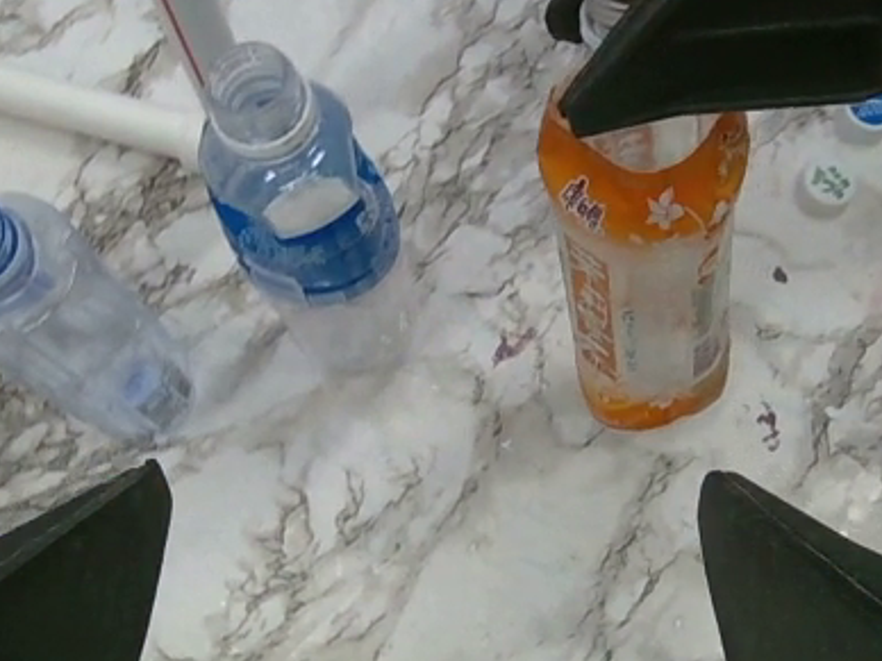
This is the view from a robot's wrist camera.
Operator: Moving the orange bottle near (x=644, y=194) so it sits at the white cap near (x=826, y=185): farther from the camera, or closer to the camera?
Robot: farther
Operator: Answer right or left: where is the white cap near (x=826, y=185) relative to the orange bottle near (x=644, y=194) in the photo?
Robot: right
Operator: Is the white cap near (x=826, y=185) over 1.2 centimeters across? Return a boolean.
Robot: True
